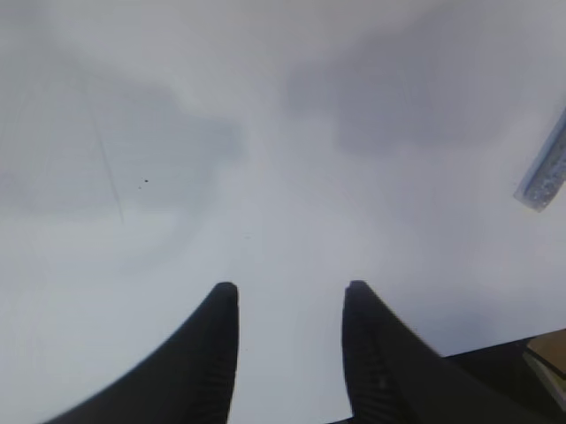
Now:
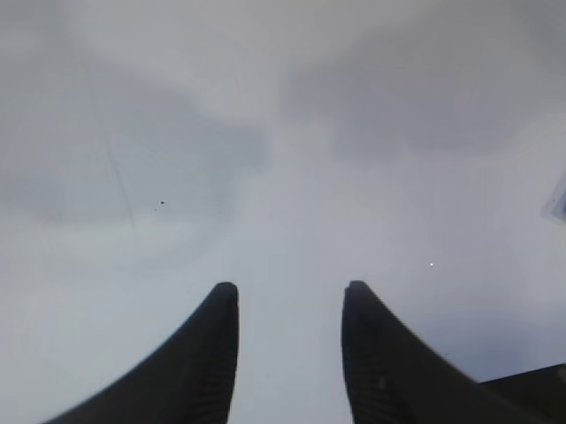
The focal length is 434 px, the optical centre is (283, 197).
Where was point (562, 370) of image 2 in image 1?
[523, 343]
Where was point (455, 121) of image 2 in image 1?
[421, 106]
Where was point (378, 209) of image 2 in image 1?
[350, 189]
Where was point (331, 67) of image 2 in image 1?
[305, 54]
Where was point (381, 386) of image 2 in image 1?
on the gripper
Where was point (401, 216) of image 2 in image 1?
[371, 196]
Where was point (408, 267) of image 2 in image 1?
[378, 243]
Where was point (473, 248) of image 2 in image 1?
[439, 226]
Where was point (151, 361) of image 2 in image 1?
on the gripper
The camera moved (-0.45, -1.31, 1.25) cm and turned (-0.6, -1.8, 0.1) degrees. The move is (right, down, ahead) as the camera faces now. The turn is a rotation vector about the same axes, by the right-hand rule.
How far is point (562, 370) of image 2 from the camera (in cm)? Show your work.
Same point in image 1: (523, 343)
Lens distortion: small
Corrected for the turn = (523, 343) rotated by (0.6, 1.8, -0.1) degrees = (540, 340)
Parallax in y = 340 - 370 = -30 px
Pixels from centre = 340 - 197 = 143 px
Depth = (focal length * move down - pixels from centre * move ahead) / parallax = (434 * (-1.31) - 143 * 1.25) / (-30) = (-568.54 - 178.75) / (-30) = -747.29 / (-30) = 24.9 cm
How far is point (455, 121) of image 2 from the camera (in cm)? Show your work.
Same point in image 1: (421, 106)
Lens distortion: small
Corrected for the turn = (421, 106) rotated by (0.6, 1.8, -0.1) degrees = (436, 100)
Parallax in y = 100 - 121 = -21 px
Pixels from centre = 100 - 197 = -97 px
Depth = (focal length * move down - pixels from centre * move ahead) / parallax = (434 * (-1.31) - (-97) * 1.25) / (-21) = (-568.54 - (-121.25)) / (-21) = -447.29 / (-21) = 21.3 cm
